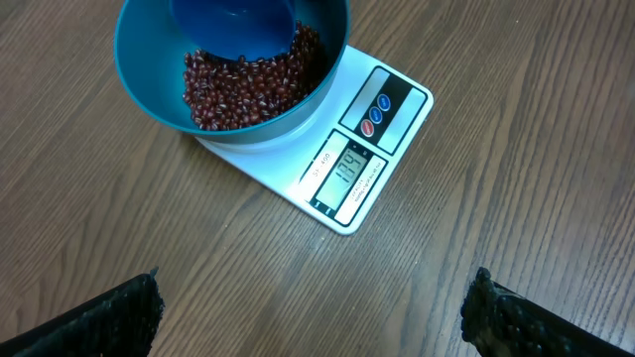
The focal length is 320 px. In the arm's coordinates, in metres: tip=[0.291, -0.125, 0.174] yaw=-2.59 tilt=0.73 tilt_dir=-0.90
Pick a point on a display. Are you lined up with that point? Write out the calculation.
Display: at (351, 163)
Going straight down, the gripper lands at: (339, 278)
Gap right in the picture ~ 0.012 m
Gap up in the picture ~ 0.095 m
Picture right, in the arm's axes = (cos(yaw), sin(yaw)) = (cos(-2.59), sin(-2.59)) = (-0.852, -0.524)
Picture up, in the arm's axes = (-sin(yaw), cos(yaw)) = (0.524, -0.852)
Move = gap right * picture right + gap up * picture up = 0.012 * (-0.852, -0.524) + 0.095 * (0.524, -0.852) = (0.040, -0.087) m
New position = tip + move = (0.291, -0.125) + (0.040, -0.087) = (0.331, -0.212) m
Length of the move = sqrt(0.040**2 + (-0.087)**2) = 0.096 m
Lined up (within 0.02 m)? 0.096 >= 0.02, so no
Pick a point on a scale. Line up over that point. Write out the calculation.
Scale: at (324, 165)
Going straight down, the gripper lands at: (339, 278)
Gap right in the picture ~ -0.011 m
Gap up in the picture ~ 0.093 m
Picture right, in the arm's axes = (cos(yaw), sin(yaw)) = (cos(-2.59), sin(-2.59)) = (-0.852, -0.524)
Picture up, in the arm's axes = (-sin(yaw), cos(yaw)) = (0.524, -0.852)
Move = gap right * picture right + gap up * picture up = -0.011 * (-0.852, -0.524) + 0.093 * (0.524, -0.852) = (0.058, -0.073) m
New position = tip + move = (0.291, -0.125) + (0.058, -0.073) = (0.349, -0.198) m
Length of the move = sqrt(0.058**2 + (-0.073)**2) = 0.093 m
Lined up before the move (within 0.02 m)? 0.093 >= 0.02, so no
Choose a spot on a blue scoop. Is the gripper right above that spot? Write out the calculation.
Blue scoop: at (236, 28)
Going straight down, the gripper lands at: (339, 278)
Gap right in the picture ~ -0.077 m
Gap up in the picture ~ 0.191 m
Picture right, in the arm's axes = (cos(yaw), sin(yaw)) = (cos(-2.59), sin(-2.59)) = (-0.852, -0.524)
Picture up, in the arm's axes = (-sin(yaw), cos(yaw)) = (0.524, -0.852)
Move = gap right * picture right + gap up * picture up = -0.077 * (-0.852, -0.524) + 0.191 * (0.524, -0.852) = (0.166, -0.122) m
New position = tip + move = (0.291, -0.125) + (0.166, -0.122) = (0.457, -0.247) m
Length of the move = sqrt(0.166**2 + (-0.122)**2) = 0.206 m
Lined up (within 0.02 m)? 0.206 >= 0.02, so no
